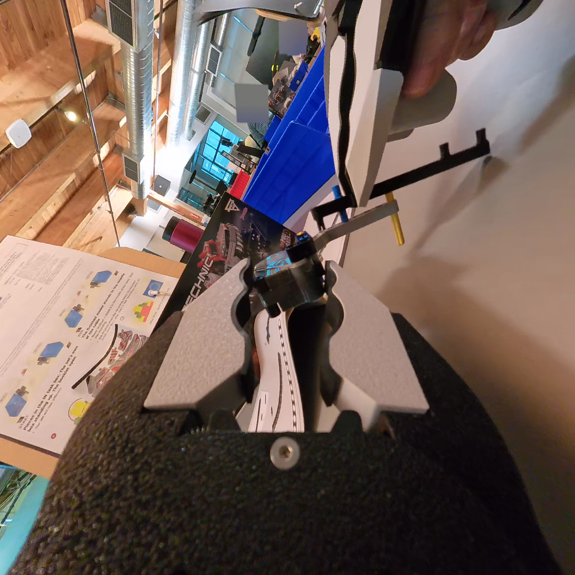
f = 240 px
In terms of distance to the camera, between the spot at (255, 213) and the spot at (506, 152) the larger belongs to the spot at (255, 213).
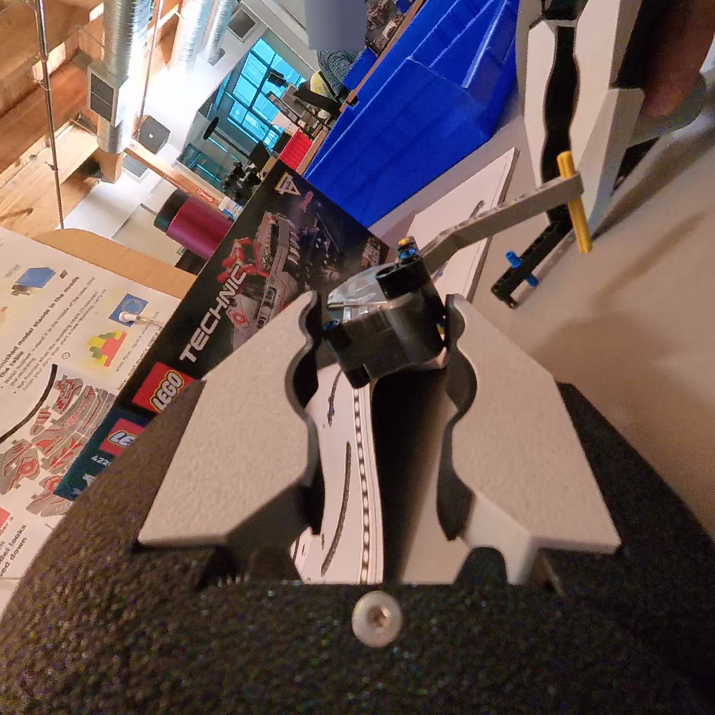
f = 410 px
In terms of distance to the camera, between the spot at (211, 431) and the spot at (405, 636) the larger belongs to the spot at (211, 431).
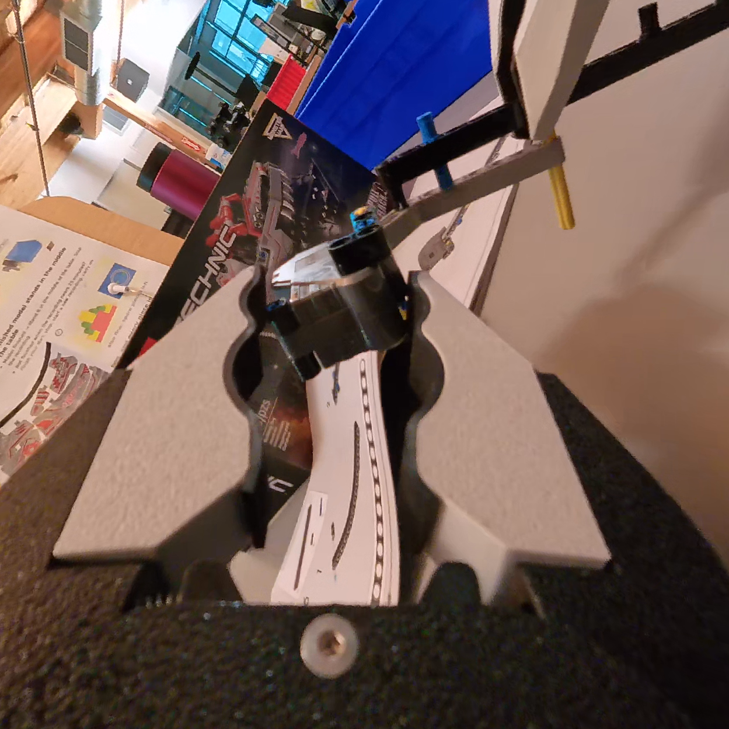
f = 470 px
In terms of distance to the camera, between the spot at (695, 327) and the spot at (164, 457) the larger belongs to the spot at (695, 327).
